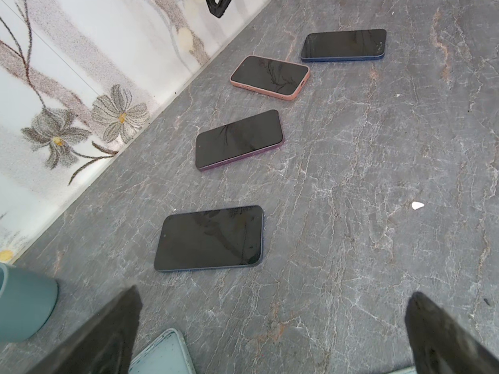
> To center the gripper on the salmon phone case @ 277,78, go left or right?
For the salmon phone case @ 277,78, it's right.
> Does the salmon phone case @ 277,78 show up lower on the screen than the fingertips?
No.
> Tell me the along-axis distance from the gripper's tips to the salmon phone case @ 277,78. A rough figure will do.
Around 42 centimeters to go.
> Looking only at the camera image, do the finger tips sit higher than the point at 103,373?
Yes.
